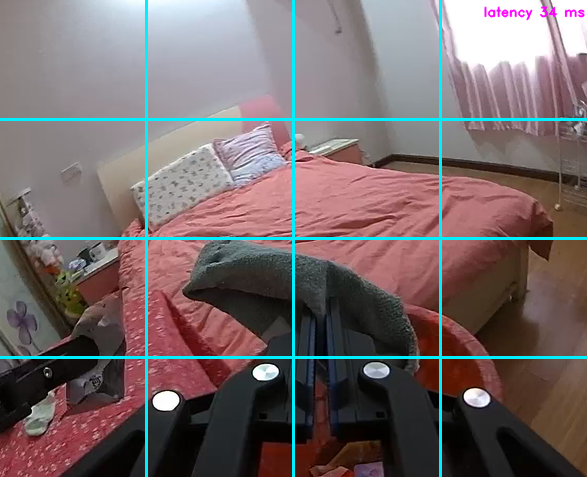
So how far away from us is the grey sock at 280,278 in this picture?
~0.11 m
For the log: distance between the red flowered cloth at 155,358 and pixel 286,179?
~1.60 m
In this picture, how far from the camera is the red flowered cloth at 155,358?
~0.37 m
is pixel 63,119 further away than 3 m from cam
no
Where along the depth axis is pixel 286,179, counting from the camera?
~1.88 m
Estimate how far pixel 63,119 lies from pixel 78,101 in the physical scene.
~0.17 m
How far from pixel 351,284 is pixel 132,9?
~2.67 m
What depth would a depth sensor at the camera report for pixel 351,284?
~0.11 m
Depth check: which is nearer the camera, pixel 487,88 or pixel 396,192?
pixel 396,192
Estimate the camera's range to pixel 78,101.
~1.76 m
